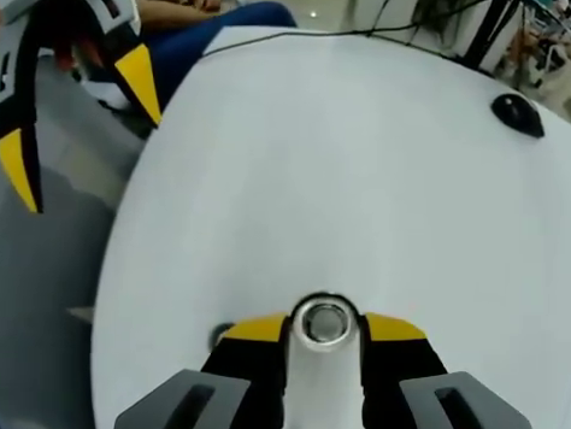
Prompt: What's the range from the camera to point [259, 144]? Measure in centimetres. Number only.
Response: 23.6

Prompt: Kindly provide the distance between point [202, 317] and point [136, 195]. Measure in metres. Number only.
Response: 0.134

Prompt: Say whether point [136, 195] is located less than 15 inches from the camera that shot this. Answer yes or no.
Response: Yes

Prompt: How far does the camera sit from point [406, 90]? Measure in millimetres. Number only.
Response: 259

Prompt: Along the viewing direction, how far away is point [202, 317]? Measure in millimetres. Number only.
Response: 182

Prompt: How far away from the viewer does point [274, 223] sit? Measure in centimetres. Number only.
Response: 20.7

